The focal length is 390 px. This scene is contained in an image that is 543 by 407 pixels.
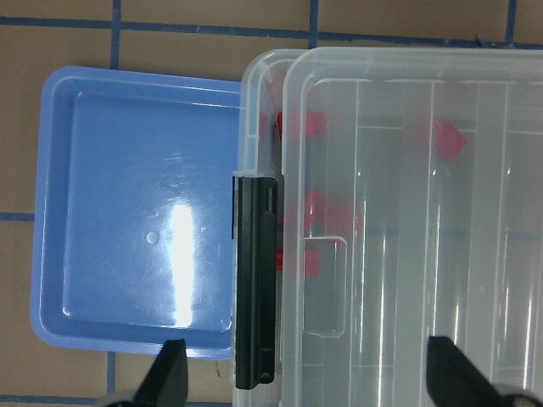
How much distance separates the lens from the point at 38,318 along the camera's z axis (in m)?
0.466

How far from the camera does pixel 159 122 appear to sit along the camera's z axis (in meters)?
0.479

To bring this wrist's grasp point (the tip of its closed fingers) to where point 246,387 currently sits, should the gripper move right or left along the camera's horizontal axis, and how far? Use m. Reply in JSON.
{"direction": "left", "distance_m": 0.035}

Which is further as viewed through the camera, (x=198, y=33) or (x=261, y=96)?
(x=198, y=33)

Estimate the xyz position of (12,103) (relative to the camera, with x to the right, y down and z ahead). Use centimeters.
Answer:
(-31.6, -12.4, 47.4)

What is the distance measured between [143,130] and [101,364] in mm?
300

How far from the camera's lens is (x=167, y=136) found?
1.575 feet

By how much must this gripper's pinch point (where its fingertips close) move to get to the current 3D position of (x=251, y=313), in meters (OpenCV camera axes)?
(-0.030, 0.030, 0.157)

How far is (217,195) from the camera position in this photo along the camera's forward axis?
0.486m

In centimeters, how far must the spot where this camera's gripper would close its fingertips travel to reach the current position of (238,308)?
16.5

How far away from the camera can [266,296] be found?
1.053ft

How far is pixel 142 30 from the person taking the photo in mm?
472

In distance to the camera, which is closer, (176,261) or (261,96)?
(261,96)

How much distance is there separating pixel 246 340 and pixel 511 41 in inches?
18.61

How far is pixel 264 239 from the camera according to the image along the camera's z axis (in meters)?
0.317

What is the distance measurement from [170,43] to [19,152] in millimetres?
227

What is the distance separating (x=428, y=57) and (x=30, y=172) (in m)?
0.457

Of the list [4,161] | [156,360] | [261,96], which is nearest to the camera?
[156,360]

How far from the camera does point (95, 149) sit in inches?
18.87

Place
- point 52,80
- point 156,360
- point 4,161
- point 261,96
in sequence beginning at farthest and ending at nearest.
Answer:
point 4,161 > point 52,80 > point 261,96 > point 156,360

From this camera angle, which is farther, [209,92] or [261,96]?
[209,92]

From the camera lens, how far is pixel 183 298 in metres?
0.494

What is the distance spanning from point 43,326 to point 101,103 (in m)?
0.275

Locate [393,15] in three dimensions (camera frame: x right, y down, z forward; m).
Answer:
(0.146, -0.231, 0.479)

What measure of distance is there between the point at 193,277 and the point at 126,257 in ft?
0.284

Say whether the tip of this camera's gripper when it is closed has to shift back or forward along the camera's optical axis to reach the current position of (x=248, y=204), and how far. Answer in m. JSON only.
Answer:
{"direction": "forward", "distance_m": 0.151}

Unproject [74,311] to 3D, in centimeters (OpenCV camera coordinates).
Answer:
(-25.0, 13.4, 49.3)
